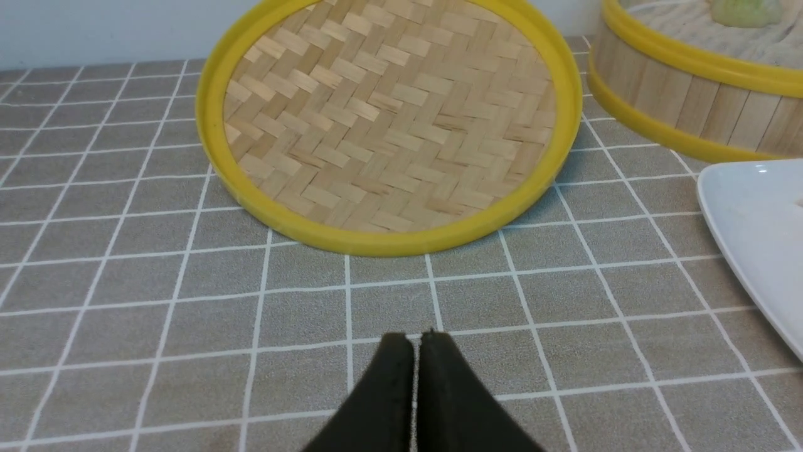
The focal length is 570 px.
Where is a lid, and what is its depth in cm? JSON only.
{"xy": [388, 120], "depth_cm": 39.2}
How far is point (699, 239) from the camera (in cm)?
34.4
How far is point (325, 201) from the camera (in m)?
0.35
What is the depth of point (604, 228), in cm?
35.2
